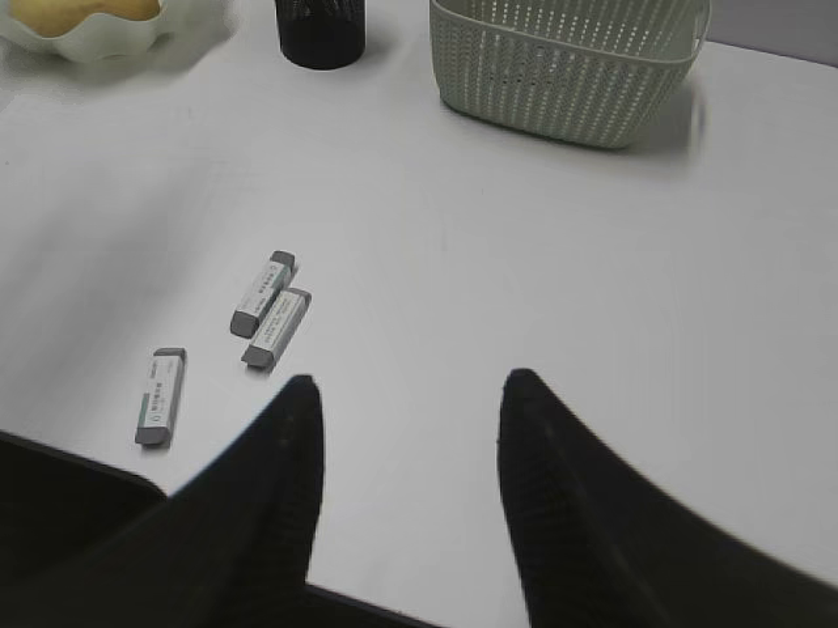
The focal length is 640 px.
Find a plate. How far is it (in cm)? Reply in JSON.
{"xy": [92, 39], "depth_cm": 50.1}
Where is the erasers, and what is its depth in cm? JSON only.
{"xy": [263, 292], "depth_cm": 38.6}
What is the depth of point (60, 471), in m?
0.323
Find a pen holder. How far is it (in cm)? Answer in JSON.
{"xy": [317, 29], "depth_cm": 52.2}
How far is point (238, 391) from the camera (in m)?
0.354
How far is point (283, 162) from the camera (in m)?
0.469
